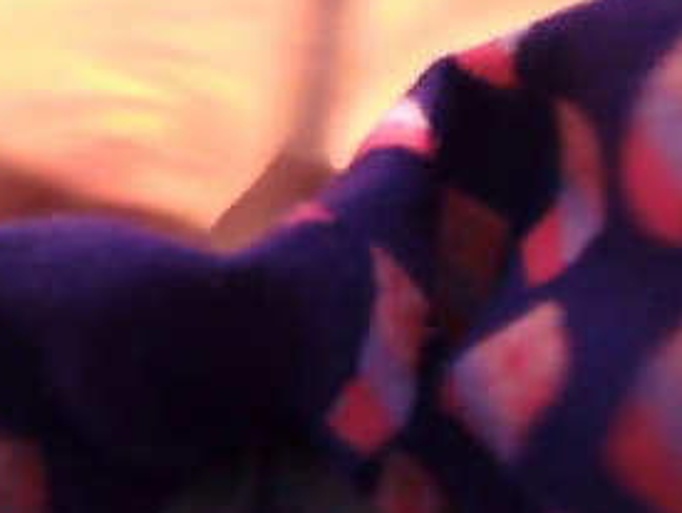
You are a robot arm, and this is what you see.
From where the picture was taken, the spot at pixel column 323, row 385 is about 12.0 cm away.
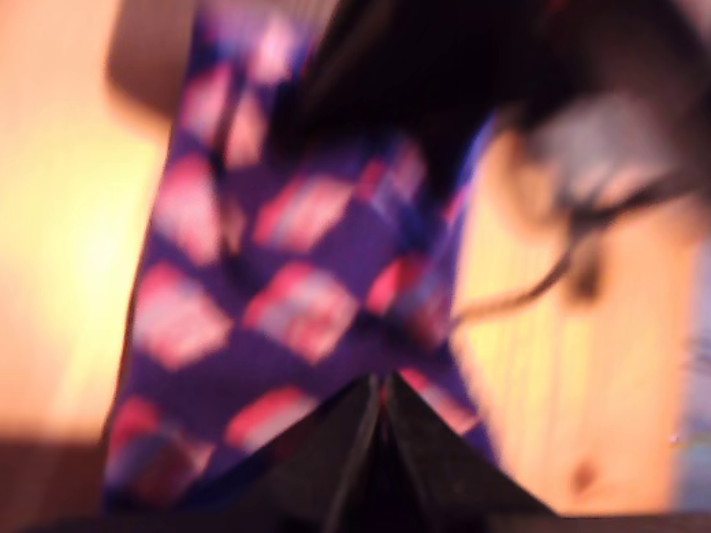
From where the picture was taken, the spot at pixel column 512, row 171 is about 20.0 cm away.
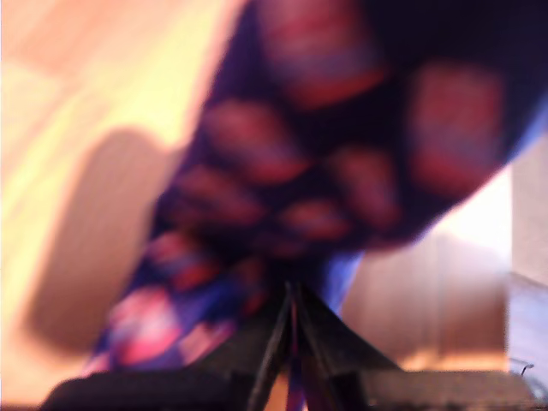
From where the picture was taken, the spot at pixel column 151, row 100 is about 18.5 cm away.
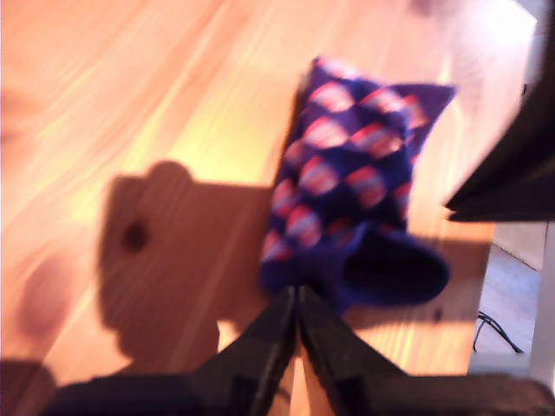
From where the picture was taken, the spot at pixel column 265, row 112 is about 23.1 cm away.
